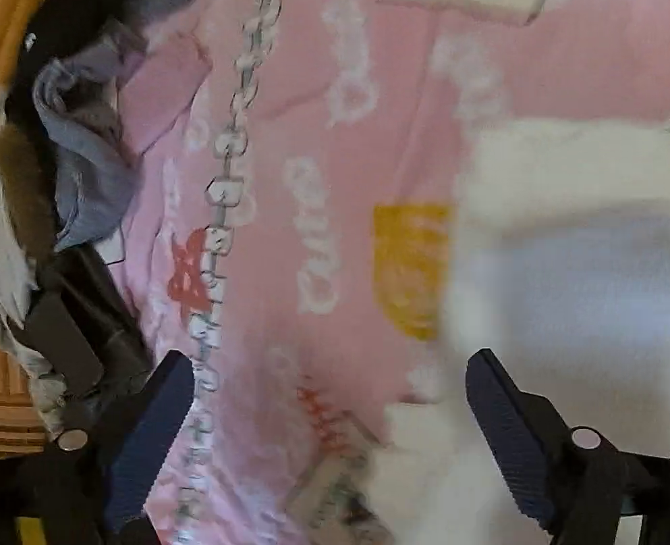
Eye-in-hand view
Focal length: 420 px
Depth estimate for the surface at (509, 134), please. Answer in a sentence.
From where the picture was taken, the surface at (509, 134) is about 27.3 centimeters away.
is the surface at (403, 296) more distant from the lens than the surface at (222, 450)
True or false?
False
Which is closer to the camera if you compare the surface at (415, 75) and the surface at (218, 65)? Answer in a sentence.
Of the surface at (415, 75) and the surface at (218, 65), the camera is closer to the surface at (415, 75).
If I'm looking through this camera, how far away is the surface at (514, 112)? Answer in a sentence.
The range from the camera to the surface at (514, 112) is 27.1 centimeters.
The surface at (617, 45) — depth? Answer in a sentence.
The surface at (617, 45) lies at roughly 21.2 centimeters from the camera.
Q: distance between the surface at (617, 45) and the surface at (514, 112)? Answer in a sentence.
Going straight from the surface at (617, 45) to the surface at (514, 112) covers 9.8 centimeters.
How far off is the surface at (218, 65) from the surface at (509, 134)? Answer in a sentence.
A straight line from the surface at (509, 134) to the surface at (218, 65) would be 43.6 centimeters long.
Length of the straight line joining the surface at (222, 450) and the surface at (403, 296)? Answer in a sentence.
The segment joining the surface at (222, 450) and the surface at (403, 296) has a length of 33.6 centimeters.
